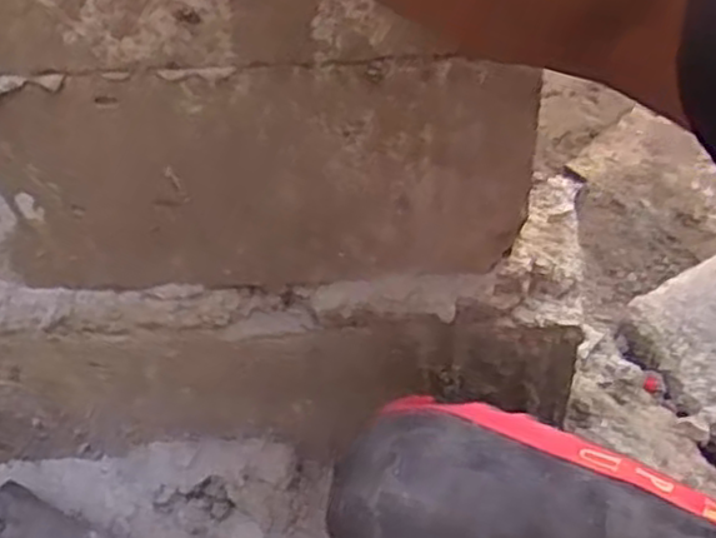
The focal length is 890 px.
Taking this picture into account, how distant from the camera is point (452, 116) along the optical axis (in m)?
0.479

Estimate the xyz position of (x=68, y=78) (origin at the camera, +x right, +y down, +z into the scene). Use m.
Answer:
(-0.151, -0.099, 0.469)

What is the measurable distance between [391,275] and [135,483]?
343 mm

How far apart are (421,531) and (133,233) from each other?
0.260 meters

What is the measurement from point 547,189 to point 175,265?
0.929 feet

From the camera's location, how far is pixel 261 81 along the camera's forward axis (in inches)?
18.30

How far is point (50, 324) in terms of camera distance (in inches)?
25.29

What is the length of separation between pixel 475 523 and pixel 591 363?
1.704 feet

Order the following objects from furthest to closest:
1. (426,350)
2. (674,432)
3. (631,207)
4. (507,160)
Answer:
(631,207), (674,432), (426,350), (507,160)

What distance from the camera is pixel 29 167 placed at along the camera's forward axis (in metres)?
0.529

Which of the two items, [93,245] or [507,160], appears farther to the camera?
[93,245]

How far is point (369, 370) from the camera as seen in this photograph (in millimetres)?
679

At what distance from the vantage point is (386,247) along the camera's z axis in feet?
1.879

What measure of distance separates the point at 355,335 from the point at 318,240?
0.331 feet

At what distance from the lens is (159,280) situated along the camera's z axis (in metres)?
0.616

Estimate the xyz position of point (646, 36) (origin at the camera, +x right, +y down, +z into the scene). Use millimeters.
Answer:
(100, -81, 308)

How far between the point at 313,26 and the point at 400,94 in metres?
0.061

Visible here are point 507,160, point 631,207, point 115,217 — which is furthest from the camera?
point 631,207

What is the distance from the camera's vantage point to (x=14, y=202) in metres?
0.556

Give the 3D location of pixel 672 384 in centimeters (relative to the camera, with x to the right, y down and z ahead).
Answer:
(33.3, 12.2, 93.4)

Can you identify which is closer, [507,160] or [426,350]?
[507,160]

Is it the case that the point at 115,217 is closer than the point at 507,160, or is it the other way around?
the point at 507,160

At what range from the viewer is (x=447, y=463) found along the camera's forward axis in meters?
0.481
